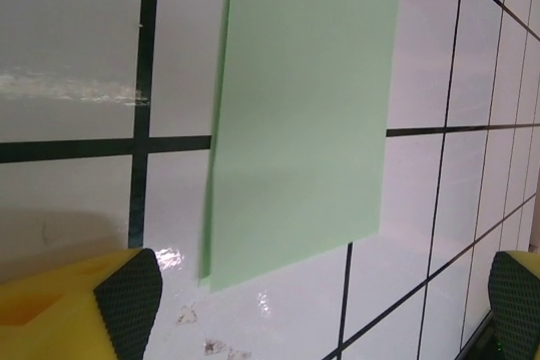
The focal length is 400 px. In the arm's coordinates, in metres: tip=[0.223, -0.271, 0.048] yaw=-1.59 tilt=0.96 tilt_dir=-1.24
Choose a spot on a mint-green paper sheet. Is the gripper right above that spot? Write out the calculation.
Mint-green paper sheet: pixel (299, 145)
Going straight down, the gripper lands at: (216, 225)
Offset right in the image: about 0.037 m
Offset up in the image: about 0.017 m
Image right, in the arm's axes = (cos(yaw), sin(yaw)) = (cos(-1.59), sin(-1.59)) = (-0.019, -1.000)
Image up, in the arm's axes = (-sin(yaw), cos(yaw)) = (1.000, -0.019)
Move = offset right * image right + offset up * image up = 0.037 * (-0.019, -1.000) + 0.017 * (1.000, -0.019) = (0.016, -0.037) m
Target = tip + move = (0.223, -0.271) + (0.016, -0.037) = (0.239, -0.308) m
Distance to move = sqrt(0.016^2 + (-0.037)^2) = 0.040 m
Lined up (within 0.02 m)? 0.040 >= 0.02, so no
